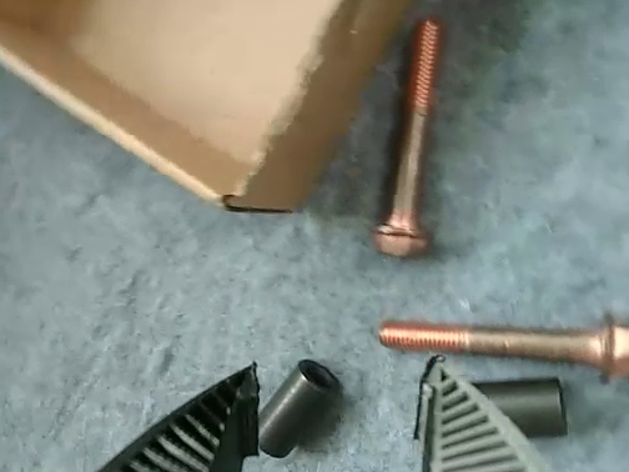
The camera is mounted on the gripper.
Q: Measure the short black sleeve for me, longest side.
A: I'd put the short black sleeve at 0.038 m.
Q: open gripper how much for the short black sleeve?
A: 0.018 m or so.
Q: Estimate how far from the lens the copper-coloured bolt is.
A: About 0.168 m from the camera.
